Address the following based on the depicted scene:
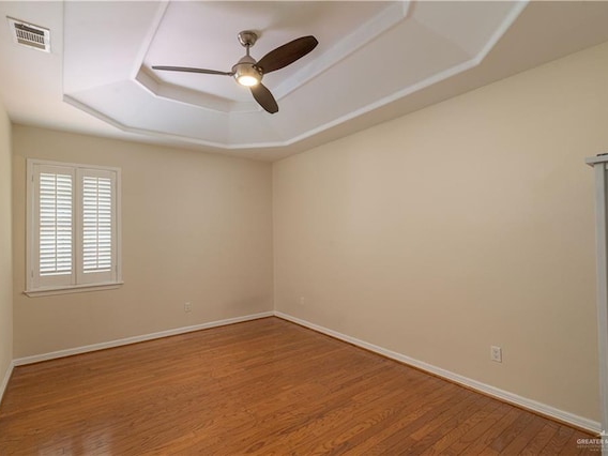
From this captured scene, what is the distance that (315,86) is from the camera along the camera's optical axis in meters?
3.32

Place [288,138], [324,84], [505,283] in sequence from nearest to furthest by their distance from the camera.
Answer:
[505,283], [324,84], [288,138]

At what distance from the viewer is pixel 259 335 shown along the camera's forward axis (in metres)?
4.48

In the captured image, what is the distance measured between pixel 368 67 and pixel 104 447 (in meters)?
3.52

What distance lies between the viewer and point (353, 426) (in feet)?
7.83

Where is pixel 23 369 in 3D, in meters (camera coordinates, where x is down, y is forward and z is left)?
(1.49, 3.35, 2.95)

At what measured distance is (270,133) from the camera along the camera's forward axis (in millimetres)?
4392

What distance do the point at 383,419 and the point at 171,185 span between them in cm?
379

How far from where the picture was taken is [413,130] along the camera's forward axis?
11.3 feet

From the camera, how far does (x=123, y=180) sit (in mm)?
4141

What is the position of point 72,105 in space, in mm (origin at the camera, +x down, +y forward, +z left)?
(-1166, 3048, 2207)

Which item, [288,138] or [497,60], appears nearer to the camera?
[497,60]

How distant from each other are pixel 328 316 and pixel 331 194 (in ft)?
5.52

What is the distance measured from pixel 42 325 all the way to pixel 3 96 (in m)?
2.41

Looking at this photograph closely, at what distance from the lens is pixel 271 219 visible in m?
5.55

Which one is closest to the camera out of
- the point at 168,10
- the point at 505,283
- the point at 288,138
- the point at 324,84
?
the point at 168,10

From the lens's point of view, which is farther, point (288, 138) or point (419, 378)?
point (288, 138)

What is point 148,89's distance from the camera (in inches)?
127

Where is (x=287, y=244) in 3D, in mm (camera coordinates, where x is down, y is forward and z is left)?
(269, 5284, 274)

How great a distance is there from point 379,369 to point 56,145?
4.37 m

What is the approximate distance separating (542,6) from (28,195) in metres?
4.78

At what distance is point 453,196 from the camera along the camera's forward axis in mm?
3116

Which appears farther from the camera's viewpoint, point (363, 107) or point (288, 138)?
point (288, 138)
